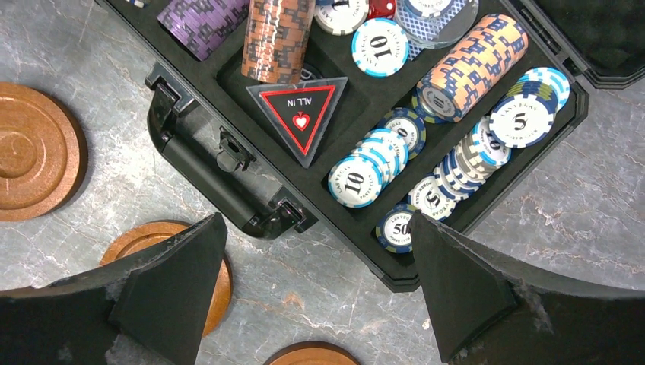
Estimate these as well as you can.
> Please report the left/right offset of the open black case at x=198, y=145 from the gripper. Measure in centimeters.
Approximately 10.0 cm to the left.
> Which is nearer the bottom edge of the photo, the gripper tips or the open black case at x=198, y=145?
The gripper tips are closer to the bottom edge than the open black case at x=198, y=145.
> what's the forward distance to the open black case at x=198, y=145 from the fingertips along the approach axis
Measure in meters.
Approx. 0.114 m.
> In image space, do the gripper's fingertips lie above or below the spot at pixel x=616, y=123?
The gripper's fingertips appear below the spot at pixel x=616, y=123 in the photo.
